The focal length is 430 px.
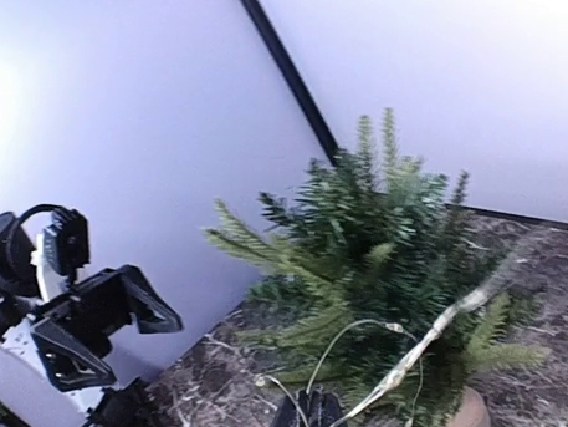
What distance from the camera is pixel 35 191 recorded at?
0.743 m

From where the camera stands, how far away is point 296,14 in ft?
2.781

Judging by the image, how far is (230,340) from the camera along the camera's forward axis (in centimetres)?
86.0

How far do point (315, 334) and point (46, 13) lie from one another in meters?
0.804

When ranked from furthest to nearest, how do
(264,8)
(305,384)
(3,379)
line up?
(264,8) > (3,379) > (305,384)

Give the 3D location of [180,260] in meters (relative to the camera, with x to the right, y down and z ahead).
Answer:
(-0.229, 0.105, 0.924)

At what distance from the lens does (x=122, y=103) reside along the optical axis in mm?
812

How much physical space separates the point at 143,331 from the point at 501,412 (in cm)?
43.0

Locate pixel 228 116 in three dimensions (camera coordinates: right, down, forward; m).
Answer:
(-0.127, -0.218, 0.939)

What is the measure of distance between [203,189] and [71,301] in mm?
615

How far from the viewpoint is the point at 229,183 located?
0.963 m

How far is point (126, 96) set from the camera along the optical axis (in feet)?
2.667

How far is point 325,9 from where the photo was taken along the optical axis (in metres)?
0.774

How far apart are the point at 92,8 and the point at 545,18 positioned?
81.4cm

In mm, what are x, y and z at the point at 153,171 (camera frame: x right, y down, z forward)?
(-276, -87, 868)

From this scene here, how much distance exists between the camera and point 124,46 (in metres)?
0.794

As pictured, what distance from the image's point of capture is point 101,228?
2.702ft

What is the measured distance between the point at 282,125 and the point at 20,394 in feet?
2.885

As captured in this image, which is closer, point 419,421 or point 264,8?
point 419,421

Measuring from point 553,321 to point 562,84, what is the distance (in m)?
0.337

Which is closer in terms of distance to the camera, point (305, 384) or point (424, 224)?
point (424, 224)

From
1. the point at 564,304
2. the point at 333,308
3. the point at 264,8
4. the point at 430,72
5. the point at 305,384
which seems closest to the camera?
the point at 333,308

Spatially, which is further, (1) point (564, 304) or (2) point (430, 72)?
(2) point (430, 72)
